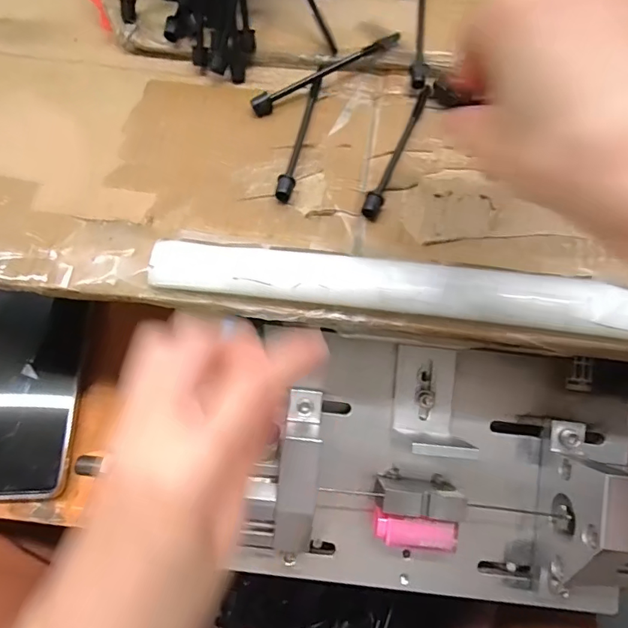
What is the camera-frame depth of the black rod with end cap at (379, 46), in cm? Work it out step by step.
Edge pixels: (253, 110), (400, 36)
Real span across the line of sight ~ 10.2 cm
Apparent span = sqrt((400 - 253)**2 + (110 - 36)**2) = 165 px
Focal length ~ 470 px
Distance from the camera = focal length * real span / apparent span = 470 * 10.2 / 165 = 29.1 cm
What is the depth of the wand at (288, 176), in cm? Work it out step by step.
Edge pixels: (315, 79), (282, 203)
Real span across the line of sight ~ 7.5 cm
Apparent span = sqrt((315 - 282)**2 + (203 - 79)**2) = 128 px
Distance from the camera = focal length * real span / apparent span = 470 * 7.5 / 128 = 27.5 cm
